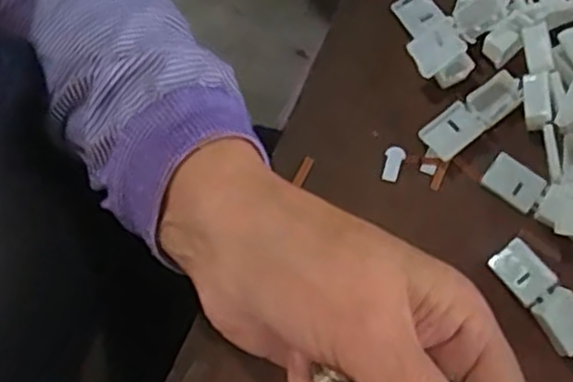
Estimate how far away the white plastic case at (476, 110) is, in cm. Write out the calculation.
Endpoints: (426, 153), (519, 80)
Actual span ≈ 5.8 cm
Apparent span = sqrt((519 - 426)^2 + (153 - 80)^2) = 118 px
Focal length ≈ 710 px
Depth = focal length * actual span / apparent span = 710 * 5.8 / 118 = 34.9 cm
